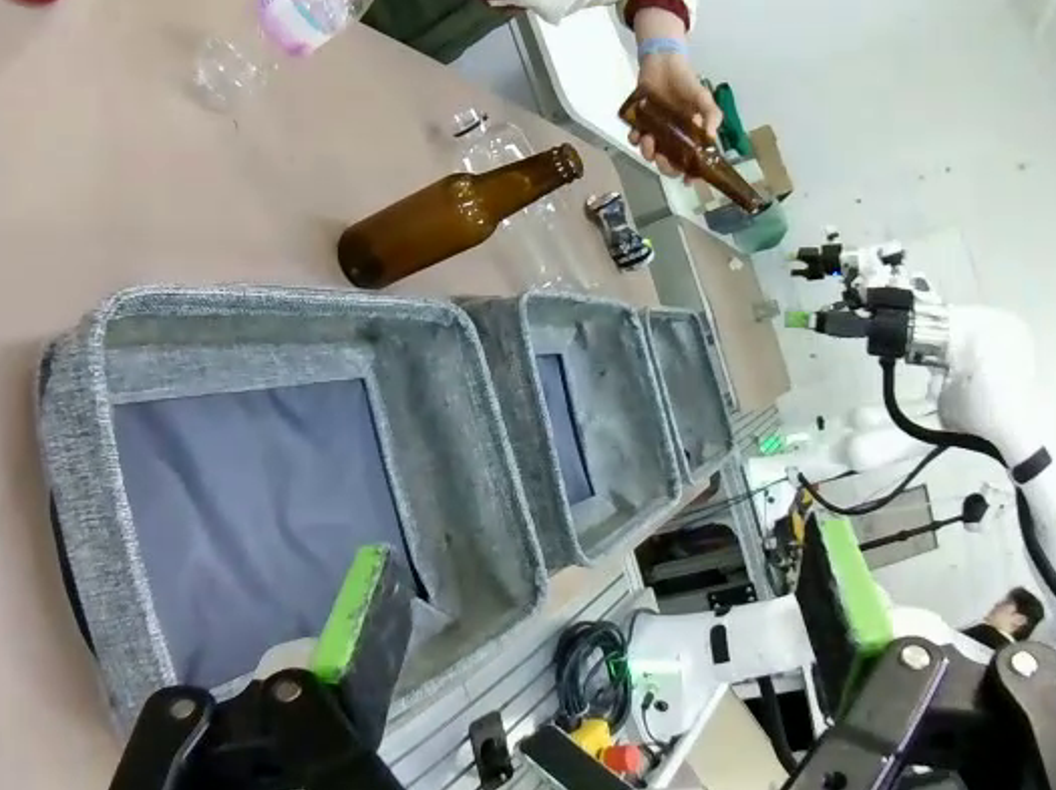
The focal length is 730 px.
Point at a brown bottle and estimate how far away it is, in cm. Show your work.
Pixel: (455, 214)
Opposite edges: (443, 178), (475, 243)
Size in pixels = √((475 − 443)² + (243 − 178)²) = 72 px
Actual size ≈ 5.0 cm
Depth = focal length × actual size ÷ size in pixels = 730 × 5.0 ÷ 72 = 50.7 cm
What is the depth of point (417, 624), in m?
0.47
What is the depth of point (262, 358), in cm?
43.6
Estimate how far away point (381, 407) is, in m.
0.52
